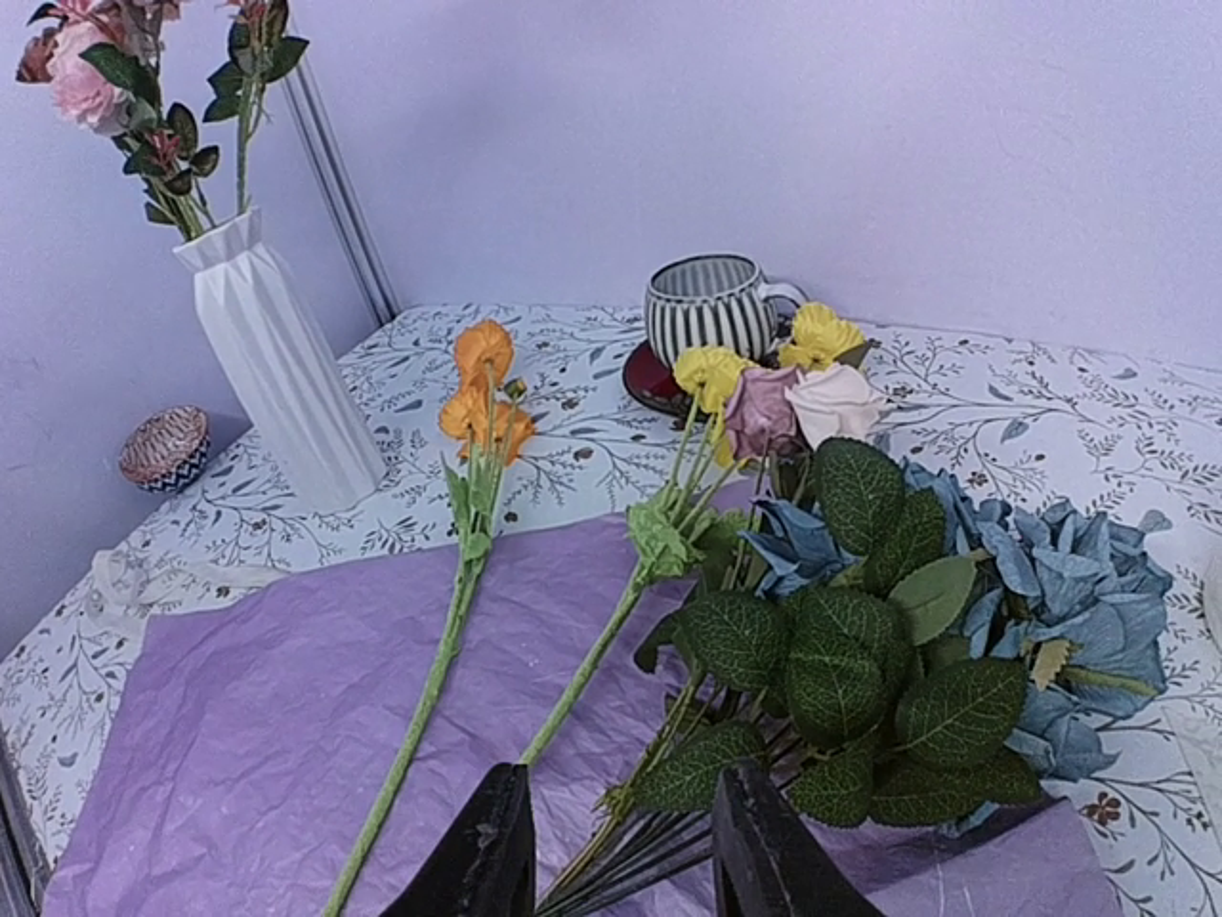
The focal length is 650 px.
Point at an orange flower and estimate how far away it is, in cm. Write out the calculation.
Location: (485, 344)
Endpoints: (455, 357), (512, 357)
Span in the image = 512 - 455 = 57 px
Actual span ≈ 4.9 cm
Depth = focal length · actual span / span in the image = 650 · 4.9 / 57 = 55.9 cm
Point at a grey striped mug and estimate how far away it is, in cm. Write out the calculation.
Location: (711, 300)
Endpoints: (645, 313), (801, 302)
Span in the image = √((801 - 645)² + (313 - 302)²) = 156 px
Actual span ≈ 11.5 cm
Depth = focal length · actual span / span in the image = 650 · 11.5 / 156 = 47.9 cm
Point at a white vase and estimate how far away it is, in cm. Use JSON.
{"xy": [277, 362], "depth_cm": 41.0}
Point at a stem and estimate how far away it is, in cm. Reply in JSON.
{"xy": [634, 591], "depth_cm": 32.4}
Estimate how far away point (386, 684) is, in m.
0.336
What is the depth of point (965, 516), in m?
0.239
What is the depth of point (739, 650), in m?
0.213
